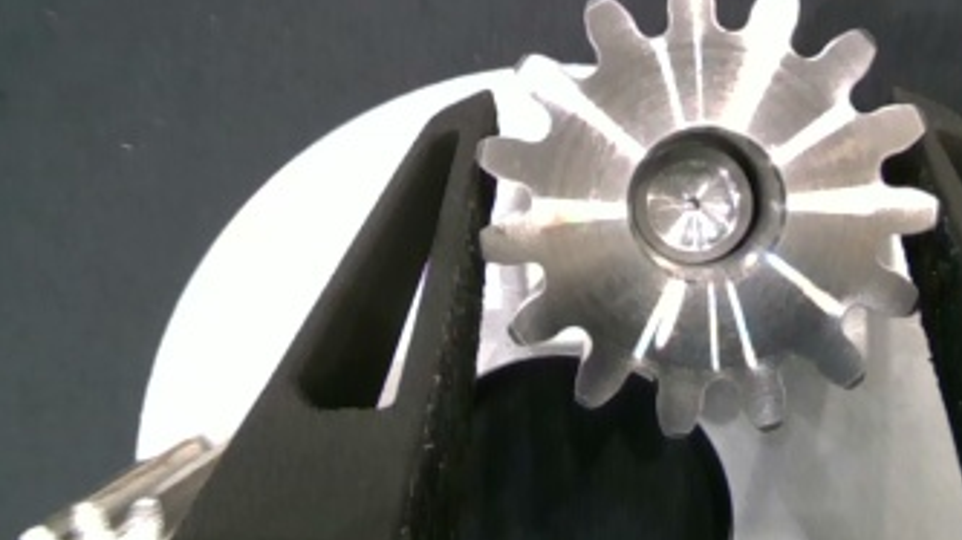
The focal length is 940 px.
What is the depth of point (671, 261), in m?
0.097
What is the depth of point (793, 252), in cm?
9.6
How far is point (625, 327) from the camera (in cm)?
9.7
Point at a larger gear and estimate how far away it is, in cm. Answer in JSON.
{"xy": [709, 229], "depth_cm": 9.7}
